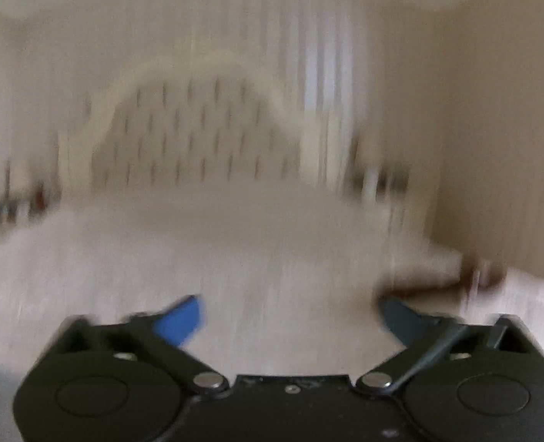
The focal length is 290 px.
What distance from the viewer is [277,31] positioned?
1.526 m

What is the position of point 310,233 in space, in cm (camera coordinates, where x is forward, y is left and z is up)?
(101.9, -13.6, -4.3)

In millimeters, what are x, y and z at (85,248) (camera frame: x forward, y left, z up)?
(885, 683, -93)

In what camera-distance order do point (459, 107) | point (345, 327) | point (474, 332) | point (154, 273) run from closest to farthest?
1. point (474, 332)
2. point (345, 327)
3. point (154, 273)
4. point (459, 107)

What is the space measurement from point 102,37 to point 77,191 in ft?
3.491

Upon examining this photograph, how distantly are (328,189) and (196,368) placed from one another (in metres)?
1.655

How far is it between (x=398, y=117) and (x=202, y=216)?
147.3 centimetres

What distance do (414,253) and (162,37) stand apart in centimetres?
181.1

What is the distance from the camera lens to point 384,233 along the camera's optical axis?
0.974 meters

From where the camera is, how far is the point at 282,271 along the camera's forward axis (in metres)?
0.751

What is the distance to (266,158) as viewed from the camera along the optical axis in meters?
1.739

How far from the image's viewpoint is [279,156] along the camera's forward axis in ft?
5.739

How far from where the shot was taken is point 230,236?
1011 millimetres

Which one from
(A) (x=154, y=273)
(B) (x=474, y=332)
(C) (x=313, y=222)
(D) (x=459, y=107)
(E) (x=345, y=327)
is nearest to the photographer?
(B) (x=474, y=332)

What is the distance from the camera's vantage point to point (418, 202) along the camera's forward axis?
1.719m

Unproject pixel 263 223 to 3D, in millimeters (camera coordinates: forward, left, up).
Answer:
(1141, 32, -10)

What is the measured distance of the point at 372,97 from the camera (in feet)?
5.644

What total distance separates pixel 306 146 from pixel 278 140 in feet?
0.602

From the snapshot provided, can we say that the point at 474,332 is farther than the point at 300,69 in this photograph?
No

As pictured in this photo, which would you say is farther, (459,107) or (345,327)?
(459,107)

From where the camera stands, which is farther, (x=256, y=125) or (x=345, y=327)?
(x=256, y=125)

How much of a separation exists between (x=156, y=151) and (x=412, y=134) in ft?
5.660

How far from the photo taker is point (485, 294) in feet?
1.276
